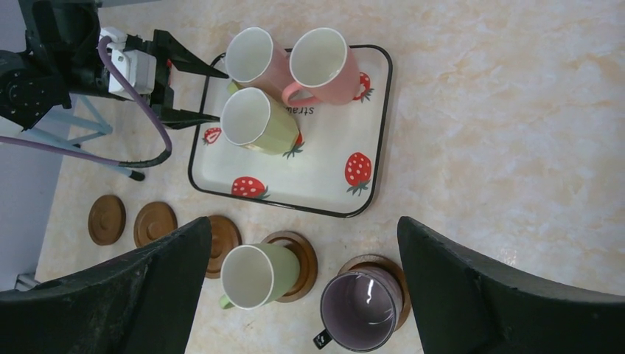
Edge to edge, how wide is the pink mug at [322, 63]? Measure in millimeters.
Approximately 92mm.

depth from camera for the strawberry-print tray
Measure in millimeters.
Approximately 506mm.

